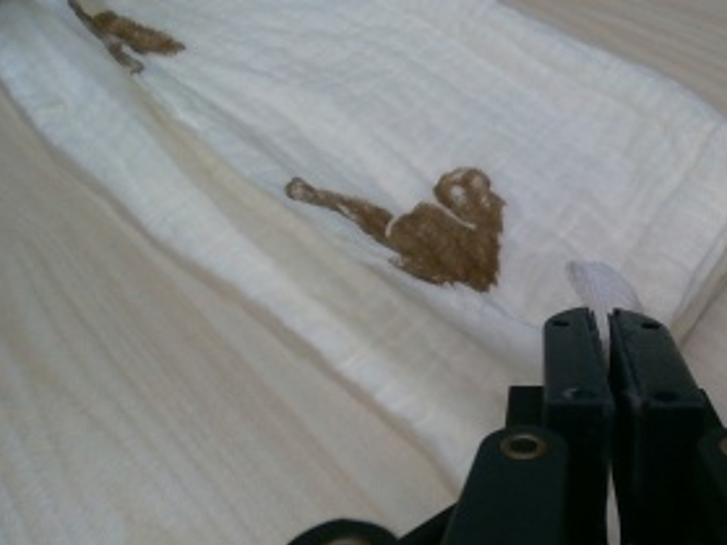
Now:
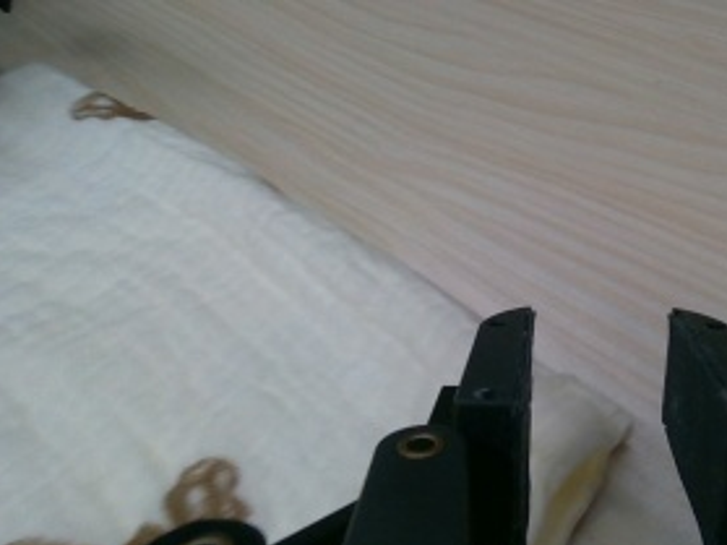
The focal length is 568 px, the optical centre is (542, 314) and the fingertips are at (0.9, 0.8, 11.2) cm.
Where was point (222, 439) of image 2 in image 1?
[470, 158]
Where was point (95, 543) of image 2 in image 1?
[383, 206]
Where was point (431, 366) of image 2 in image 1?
[645, 112]
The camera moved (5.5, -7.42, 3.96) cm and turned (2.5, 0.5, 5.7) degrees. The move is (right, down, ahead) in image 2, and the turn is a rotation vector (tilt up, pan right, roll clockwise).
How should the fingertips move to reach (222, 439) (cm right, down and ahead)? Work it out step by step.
Match in image 1: (470, 158)
Lens distortion: small
Without the rotation = (470, 158) rotated by (-2.5, -0.5, -5.7) degrees = (452, 192)
Parallax in y = 192 - 439 = -247 px
Pixels from centre = 192 - 314 = -122 px
Depth = (focal length * move down - pixels from centre * move ahead) / parallax = (568 * (-7.42) - (-122) * 3.96) / (-247) = (-4214.56 - (-483.12)) / (-247) = -3731.44 / (-247) = 15.1 cm
Right of the camera = (x - centre x) * depth / focal length = (222 - 542) * 15.1 / 568 = -8.5 cm
Down from the camera = (y - centre y) * depth / focal length = (439 - 314) * 15.1 / 568 = 3.3 cm
From the fingertips = (right, down, depth) - fingertips = (-8.5, 3.3, 15.1) - (0.9, 0.8, 11.2) = (-9.4, 2.5, 3.9) cm
Between the fingers? no
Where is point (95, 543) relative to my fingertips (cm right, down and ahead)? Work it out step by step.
Match in image 1: (383, 206)
Lens distortion: small
Without the rotation = (383, 206) rotated by (-2.5, -0.5, -5.7) degrees = (370, 248)
Parallax in y = 248 - 543 = -295 px
Pixels from centre = 248 - 314 = -66 px
Depth = (focal length * move down - pixels from centre * move ahead) / parallax = (568 * (-7.42) - (-66) * 3.96) / (-295) = (-4214.56 - (-261.36)) / (-295) = -3953.2 / (-295) = 13.4 cm
Right of the camera: about -10.7 cm
Down from the camera: about 5.5 cm
From the fingertips = (right, down, depth) - fingertips = (-10.7, 5.5, 13.4) - (0.9, 0.8, 11.2) = (-11.6, 4.7, 2.2) cm
Between the fingers? no
